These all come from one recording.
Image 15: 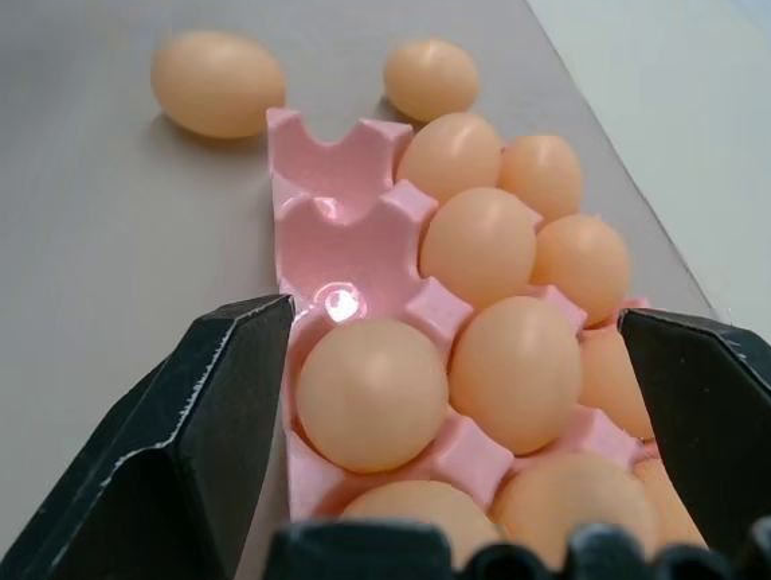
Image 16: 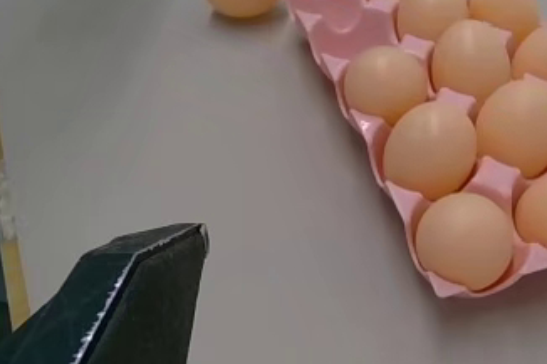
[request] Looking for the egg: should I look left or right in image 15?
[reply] left
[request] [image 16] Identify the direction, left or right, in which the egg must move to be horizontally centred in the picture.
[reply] left
